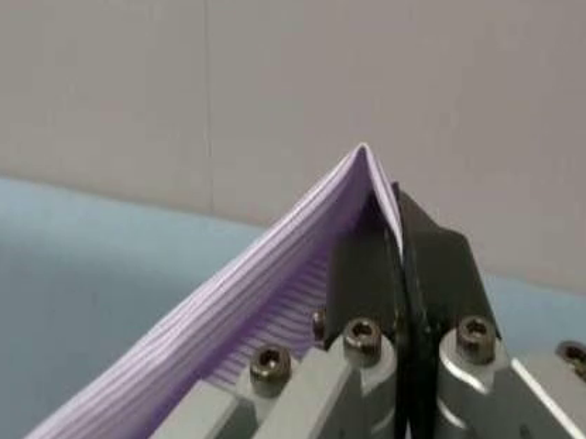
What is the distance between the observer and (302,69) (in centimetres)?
48.3

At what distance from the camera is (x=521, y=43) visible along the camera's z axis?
0.398m

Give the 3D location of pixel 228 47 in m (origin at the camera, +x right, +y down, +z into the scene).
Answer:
(-0.069, -0.141, 0.514)

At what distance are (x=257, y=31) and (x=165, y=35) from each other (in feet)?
0.379

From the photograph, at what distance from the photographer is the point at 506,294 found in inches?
17.14

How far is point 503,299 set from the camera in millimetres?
438

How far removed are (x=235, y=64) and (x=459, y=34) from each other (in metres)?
0.239

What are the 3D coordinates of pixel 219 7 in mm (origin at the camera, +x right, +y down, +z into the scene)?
(-78, -173, 512)

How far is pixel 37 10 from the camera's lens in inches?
24.06

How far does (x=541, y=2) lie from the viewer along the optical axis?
0.387 meters

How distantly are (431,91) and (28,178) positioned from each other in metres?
0.548

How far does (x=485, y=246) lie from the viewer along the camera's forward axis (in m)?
0.450

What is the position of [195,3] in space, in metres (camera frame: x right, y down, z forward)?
(-0.106, -0.179, 0.523)

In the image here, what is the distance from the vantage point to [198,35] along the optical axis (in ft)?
1.726

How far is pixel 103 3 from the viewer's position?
1.868 ft
